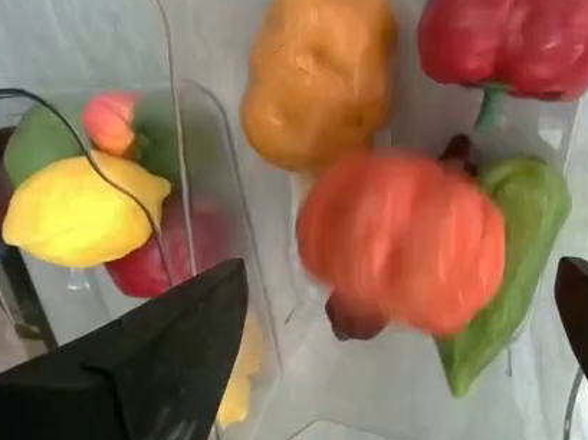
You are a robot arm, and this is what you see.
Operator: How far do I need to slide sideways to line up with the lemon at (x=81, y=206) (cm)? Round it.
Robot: Looks like 13 centimetres left.
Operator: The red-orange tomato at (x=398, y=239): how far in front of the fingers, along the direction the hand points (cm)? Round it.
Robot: The red-orange tomato at (x=398, y=239): 5 centimetres.
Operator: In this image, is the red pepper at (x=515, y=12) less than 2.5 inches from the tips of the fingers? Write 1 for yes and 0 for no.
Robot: 0
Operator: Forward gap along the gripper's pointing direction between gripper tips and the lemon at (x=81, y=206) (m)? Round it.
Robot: Something like 0.09 metres.
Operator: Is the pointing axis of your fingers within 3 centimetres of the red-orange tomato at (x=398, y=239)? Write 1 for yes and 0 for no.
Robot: 1
